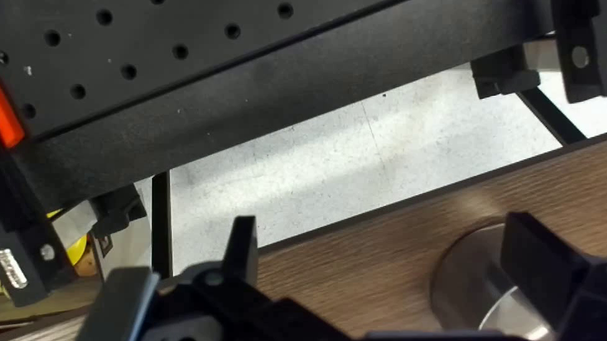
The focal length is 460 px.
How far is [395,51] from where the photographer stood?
25.0cm

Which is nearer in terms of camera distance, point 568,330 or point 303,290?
point 568,330

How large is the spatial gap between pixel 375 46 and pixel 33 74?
6.89 inches

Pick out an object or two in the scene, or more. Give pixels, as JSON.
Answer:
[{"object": "pot", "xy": [464, 284]}]

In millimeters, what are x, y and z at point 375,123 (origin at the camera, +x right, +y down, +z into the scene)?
(165, -107, 1047)

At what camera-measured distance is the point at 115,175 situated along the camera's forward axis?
255mm

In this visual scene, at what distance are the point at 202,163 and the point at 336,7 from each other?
849mm

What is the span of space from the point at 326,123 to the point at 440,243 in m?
0.779

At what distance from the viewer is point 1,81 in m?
0.227

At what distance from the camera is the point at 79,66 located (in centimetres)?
22.9

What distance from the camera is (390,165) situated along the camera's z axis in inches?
42.22

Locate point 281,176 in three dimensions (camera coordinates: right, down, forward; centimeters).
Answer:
(-5.1, 1.5, 106.2)

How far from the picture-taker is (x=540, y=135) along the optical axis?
41.97 inches

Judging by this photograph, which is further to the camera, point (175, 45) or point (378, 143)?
point (378, 143)

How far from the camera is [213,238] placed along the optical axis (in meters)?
1.086

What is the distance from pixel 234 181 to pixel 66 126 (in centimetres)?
81.6

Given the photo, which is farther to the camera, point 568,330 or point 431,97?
point 431,97

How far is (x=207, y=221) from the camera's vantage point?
1.076m
